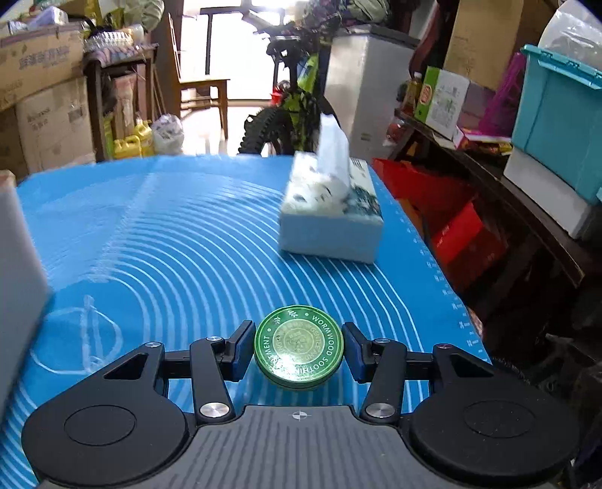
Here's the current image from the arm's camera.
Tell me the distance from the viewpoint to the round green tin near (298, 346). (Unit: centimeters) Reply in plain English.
The round green tin near (298, 346) has a depth from the camera of 12.5 centimeters.
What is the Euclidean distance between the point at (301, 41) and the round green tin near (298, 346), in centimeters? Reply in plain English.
Measured in 3D, the distance from the point at (301, 41) to the round green tin near (298, 346) is 75.7 centimeters.
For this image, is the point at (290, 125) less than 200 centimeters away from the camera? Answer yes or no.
Yes
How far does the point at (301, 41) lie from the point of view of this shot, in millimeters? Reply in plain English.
The point at (301, 41) sits 563 millimeters from the camera.
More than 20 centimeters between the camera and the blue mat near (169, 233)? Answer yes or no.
Yes
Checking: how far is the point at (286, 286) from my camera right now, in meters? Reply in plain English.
Along the camera's viewing axis, the point at (286, 286) is 0.233 meters out.
